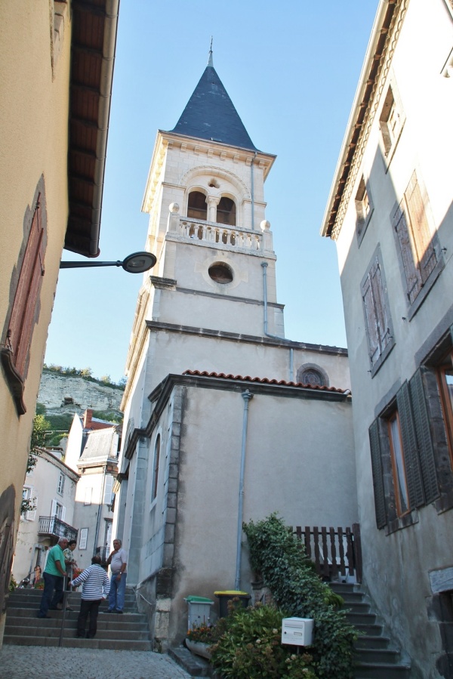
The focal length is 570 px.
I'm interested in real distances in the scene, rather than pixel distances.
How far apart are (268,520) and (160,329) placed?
8.15 meters

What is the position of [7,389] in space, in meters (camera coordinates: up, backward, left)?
(-0.45, -5.14, 1.99)

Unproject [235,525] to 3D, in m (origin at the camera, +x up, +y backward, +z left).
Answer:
(-3.54, -10.83, -0.18)

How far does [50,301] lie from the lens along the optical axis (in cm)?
860

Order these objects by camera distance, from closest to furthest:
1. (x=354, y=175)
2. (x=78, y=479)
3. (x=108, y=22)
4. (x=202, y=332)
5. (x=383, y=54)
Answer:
(x=108, y=22) → (x=383, y=54) → (x=354, y=175) → (x=202, y=332) → (x=78, y=479)

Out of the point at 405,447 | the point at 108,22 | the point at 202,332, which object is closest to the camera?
the point at 108,22

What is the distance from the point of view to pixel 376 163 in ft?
32.6

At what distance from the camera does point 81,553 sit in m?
41.7

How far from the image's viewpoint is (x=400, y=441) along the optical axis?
27.9 feet

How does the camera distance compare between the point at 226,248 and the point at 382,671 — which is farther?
the point at 226,248

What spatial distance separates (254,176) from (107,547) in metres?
27.6

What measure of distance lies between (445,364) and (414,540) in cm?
234

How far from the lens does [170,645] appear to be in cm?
942

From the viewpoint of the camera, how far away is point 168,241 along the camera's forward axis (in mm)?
19781

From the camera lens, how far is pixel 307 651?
725 centimetres

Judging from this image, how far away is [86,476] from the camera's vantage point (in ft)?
154

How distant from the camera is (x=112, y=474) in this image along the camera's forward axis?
45188 millimetres

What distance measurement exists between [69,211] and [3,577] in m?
5.67

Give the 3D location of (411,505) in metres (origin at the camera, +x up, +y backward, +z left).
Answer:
(-2.21, -7.54, -2.46)

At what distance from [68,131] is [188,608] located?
7890 millimetres

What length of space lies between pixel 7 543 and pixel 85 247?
542cm

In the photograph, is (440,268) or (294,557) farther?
(294,557)

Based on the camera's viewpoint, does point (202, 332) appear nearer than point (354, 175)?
No
